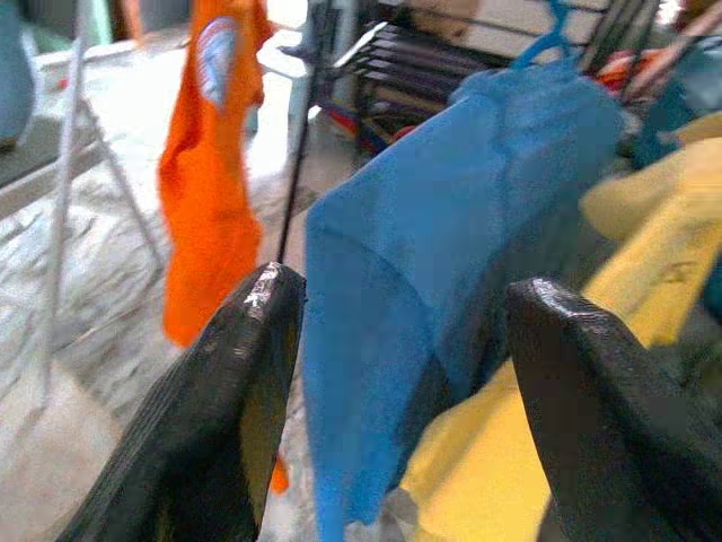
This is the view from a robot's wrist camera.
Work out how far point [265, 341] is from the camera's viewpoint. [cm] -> 6.9 cm
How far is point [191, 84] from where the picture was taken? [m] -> 0.370 m
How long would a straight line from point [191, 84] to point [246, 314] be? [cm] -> 35.4 cm
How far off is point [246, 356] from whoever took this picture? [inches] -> 2.5 in
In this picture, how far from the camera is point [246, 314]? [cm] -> 7.2 cm
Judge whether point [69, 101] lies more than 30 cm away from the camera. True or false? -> true
